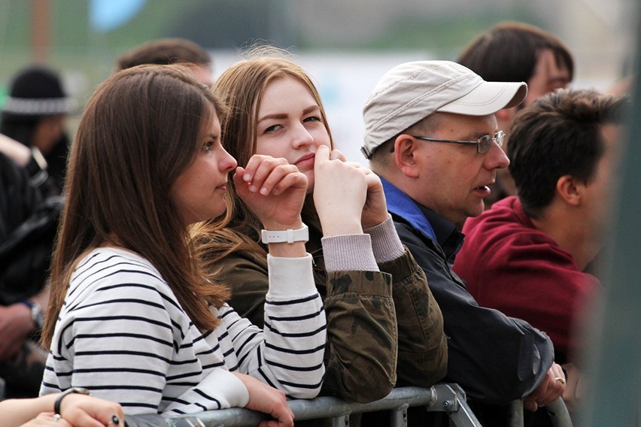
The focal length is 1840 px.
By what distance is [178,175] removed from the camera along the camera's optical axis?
456 cm

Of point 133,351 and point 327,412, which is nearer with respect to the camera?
point 133,351

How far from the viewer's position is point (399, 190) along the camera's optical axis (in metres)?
6.27

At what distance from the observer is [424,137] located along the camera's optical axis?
6.24 metres

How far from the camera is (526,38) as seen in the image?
32.7ft

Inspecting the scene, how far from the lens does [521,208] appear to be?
7180 mm

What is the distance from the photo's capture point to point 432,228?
20.1 ft

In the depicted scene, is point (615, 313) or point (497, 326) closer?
point (615, 313)

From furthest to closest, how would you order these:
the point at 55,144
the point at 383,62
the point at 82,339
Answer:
the point at 383,62 > the point at 55,144 > the point at 82,339

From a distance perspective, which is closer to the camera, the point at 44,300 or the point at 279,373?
the point at 279,373

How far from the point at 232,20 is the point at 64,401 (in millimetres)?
28682

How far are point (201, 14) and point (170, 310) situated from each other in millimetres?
29927

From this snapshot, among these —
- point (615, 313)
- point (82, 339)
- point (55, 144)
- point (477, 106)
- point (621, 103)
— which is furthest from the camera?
point (55, 144)

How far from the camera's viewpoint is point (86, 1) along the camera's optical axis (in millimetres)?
37687

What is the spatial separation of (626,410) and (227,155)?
285cm

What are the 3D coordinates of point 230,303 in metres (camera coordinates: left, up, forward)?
(0.25, -0.25, 5.15)

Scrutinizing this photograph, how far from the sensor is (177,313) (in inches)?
165

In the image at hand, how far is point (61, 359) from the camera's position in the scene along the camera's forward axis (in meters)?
4.11

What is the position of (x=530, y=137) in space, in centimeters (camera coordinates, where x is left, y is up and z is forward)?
(-83, 30, 732)

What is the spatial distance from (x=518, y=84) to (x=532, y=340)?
1.17 metres

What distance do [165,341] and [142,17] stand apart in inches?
1235

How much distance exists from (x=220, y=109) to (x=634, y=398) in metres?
3.00

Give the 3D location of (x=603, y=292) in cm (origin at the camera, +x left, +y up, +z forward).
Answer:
(-29, -8, 190)
